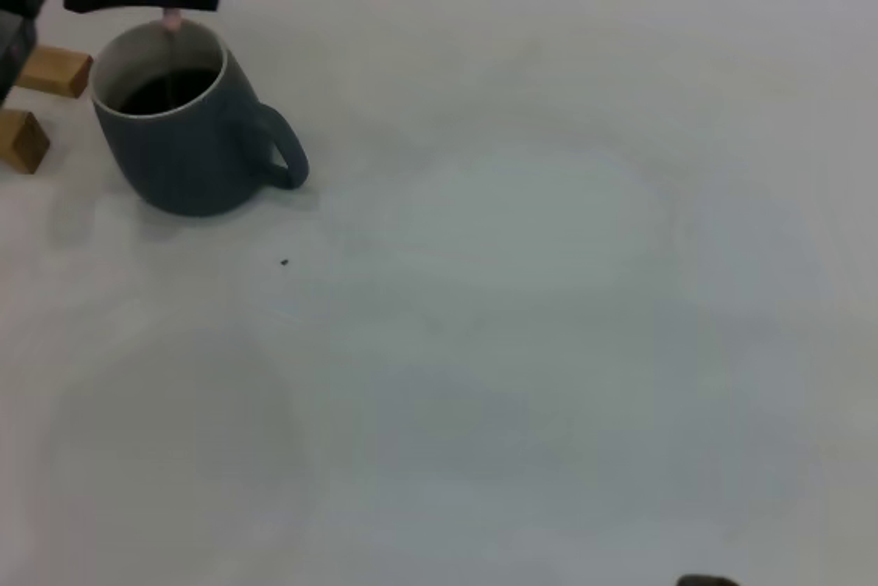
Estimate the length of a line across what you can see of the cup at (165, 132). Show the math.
Real span: about 9.6 cm
Opposite edges: (115, 158), (253, 89)
Span in pixels = sqrt((253 - 115)^2 + (158 - 89)^2) = 154 px
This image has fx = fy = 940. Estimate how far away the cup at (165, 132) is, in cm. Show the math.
Depth = focal length * real span / span in pixels = 940 * 9.6 / 154 = 58.6 cm
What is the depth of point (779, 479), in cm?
50.8
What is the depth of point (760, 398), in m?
0.534
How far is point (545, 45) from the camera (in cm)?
68.8
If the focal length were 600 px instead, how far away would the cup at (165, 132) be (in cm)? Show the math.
Depth = focal length * real span / span in pixels = 600 * 9.6 / 154 = 37.4 cm
